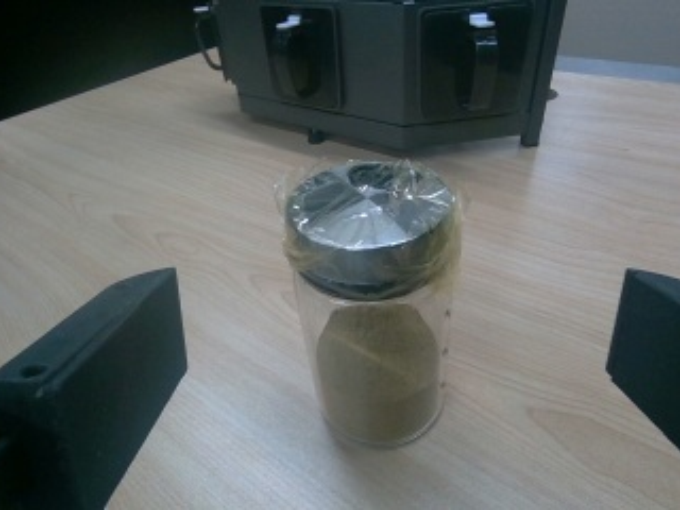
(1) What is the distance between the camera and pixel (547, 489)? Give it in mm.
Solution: The camera is 172 mm from pixel (547, 489).
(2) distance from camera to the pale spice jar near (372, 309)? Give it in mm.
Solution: About 147 mm.
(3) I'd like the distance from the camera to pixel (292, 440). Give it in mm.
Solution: 202 mm or so.
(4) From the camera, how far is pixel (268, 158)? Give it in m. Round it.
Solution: That's 0.45 m.
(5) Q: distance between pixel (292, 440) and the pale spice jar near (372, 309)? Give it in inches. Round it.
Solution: About 4 in apart.
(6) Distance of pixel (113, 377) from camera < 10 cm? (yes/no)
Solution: Yes
